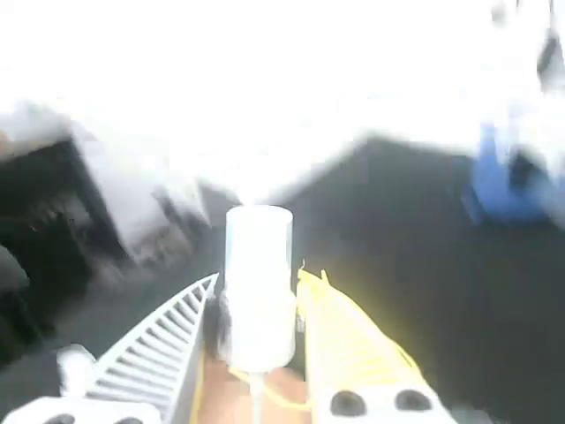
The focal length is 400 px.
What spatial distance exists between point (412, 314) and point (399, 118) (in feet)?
1.48

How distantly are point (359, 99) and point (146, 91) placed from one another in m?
0.91

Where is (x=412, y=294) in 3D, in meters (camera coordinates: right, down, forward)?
(0.163, 0.101, 0.465)

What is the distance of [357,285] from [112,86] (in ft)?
4.55

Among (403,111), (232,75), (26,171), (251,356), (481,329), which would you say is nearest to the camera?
(251,356)

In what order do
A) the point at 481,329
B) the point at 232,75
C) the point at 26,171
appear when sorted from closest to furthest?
the point at 481,329
the point at 232,75
the point at 26,171

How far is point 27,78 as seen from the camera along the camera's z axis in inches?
62.50

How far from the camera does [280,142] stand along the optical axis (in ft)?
3.54

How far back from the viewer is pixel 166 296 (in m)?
0.54

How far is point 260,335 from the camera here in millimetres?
116

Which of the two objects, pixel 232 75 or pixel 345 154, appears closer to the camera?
pixel 345 154

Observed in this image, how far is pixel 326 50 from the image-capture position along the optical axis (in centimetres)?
82.4

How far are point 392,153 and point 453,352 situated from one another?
18.03 inches

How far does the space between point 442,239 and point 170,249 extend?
1.59m

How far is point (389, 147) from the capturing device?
31.57 inches

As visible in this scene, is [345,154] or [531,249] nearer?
[531,249]

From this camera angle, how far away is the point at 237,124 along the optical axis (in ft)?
3.85

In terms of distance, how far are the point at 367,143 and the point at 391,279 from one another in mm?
410

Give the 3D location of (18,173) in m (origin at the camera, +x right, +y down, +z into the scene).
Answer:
(-0.954, -0.126, 1.520)

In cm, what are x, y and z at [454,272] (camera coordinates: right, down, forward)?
(21.9, 7.9, 48.3)

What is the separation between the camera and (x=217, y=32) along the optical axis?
3.432ft

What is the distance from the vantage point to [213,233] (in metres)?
0.65
